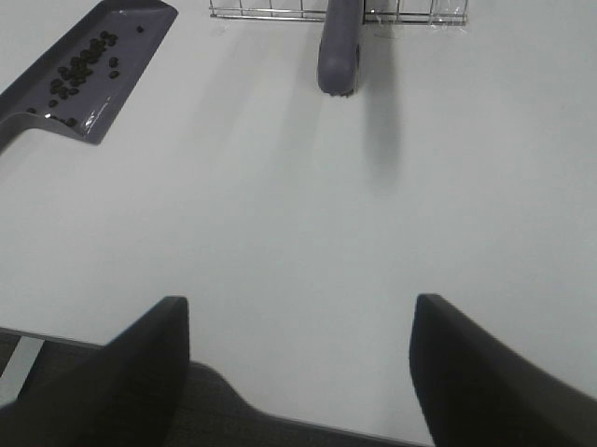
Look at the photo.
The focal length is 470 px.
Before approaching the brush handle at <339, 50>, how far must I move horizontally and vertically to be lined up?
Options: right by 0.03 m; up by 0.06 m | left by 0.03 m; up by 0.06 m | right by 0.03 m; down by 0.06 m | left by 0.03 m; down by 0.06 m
right by 0.03 m; up by 0.06 m
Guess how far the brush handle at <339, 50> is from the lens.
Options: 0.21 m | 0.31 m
0.31 m
